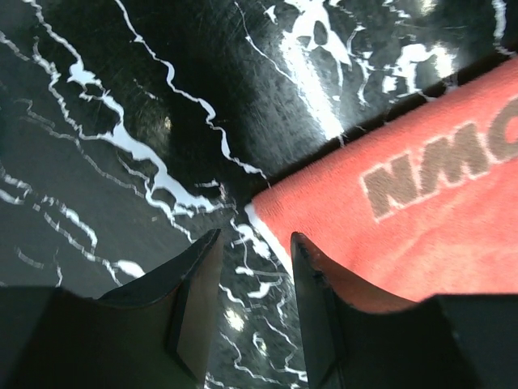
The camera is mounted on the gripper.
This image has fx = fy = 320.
Looking down the gripper's axis, the fingertips are behind the orange-red towel near <410, 206> by 0.029 m.
I need to move sideways to line up with the orange-red towel near <410, 206>, and the move is 0.086 m right.
